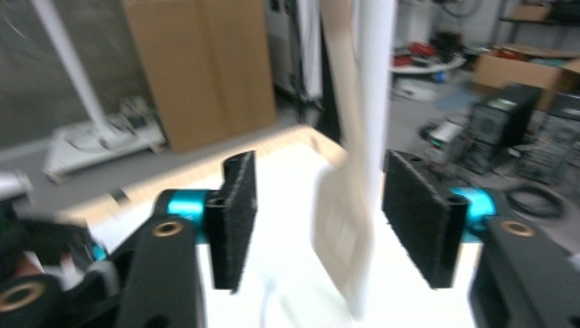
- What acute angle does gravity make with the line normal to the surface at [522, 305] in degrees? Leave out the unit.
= 89
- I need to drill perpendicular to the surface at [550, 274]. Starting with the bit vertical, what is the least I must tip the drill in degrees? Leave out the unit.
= 6
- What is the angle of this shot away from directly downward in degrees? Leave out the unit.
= 58
